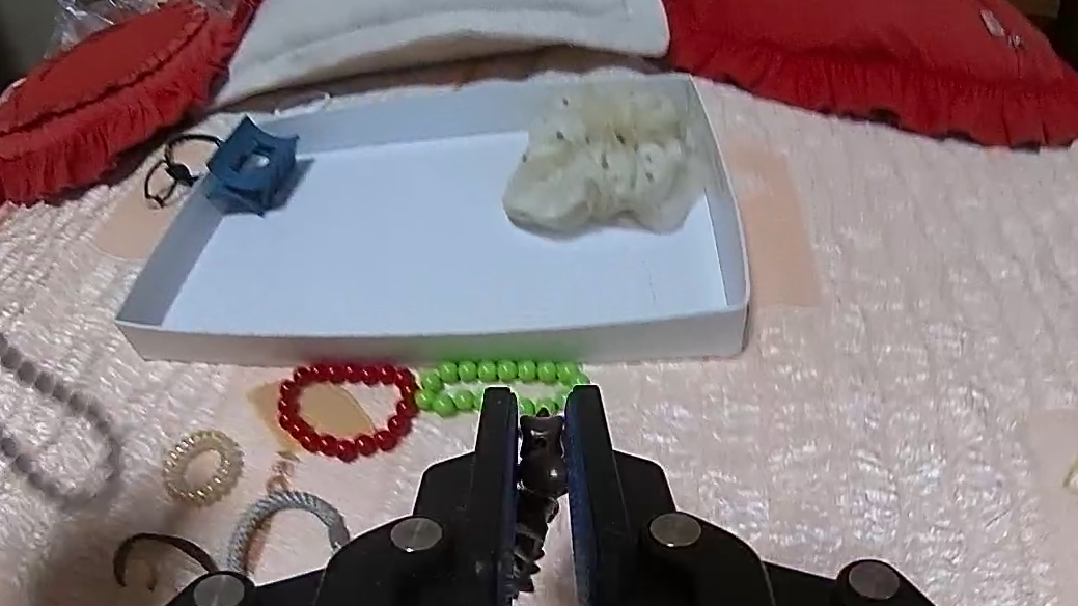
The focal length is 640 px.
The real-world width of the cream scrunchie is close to 11.9 cm.
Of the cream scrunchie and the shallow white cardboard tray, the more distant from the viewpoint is the cream scrunchie.
